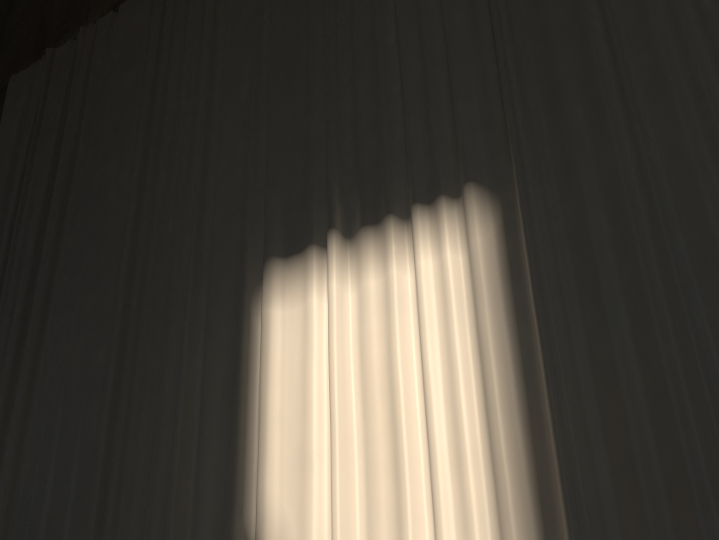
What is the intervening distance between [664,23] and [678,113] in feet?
2.28

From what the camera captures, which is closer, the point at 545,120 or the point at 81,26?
the point at 545,120

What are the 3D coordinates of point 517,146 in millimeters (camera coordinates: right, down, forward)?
(984, -756, 4916)

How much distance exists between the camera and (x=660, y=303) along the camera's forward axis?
3984 millimetres

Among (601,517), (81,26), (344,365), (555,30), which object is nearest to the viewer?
(601,517)

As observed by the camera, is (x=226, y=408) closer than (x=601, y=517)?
No

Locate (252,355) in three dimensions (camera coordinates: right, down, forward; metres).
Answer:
(-0.77, 0.61, 5.39)

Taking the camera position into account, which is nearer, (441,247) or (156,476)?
(441,247)

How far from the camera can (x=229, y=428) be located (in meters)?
5.16

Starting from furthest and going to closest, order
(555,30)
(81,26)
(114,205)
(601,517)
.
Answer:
(81,26) > (114,205) > (555,30) > (601,517)

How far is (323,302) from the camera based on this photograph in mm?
5290

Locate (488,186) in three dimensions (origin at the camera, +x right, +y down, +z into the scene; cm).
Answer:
(82, -52, 500)

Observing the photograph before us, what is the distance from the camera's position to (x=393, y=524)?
13.7 ft

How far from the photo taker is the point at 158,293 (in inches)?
246

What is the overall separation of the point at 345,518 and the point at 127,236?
359cm

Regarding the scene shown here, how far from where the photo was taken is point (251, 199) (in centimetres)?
612

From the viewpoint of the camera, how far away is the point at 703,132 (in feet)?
14.3

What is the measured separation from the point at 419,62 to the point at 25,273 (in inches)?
171

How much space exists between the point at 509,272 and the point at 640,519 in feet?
5.46

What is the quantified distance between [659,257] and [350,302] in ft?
6.47

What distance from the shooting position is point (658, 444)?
365 cm

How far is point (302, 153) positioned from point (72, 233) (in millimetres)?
2753

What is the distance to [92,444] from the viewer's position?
19.1 ft
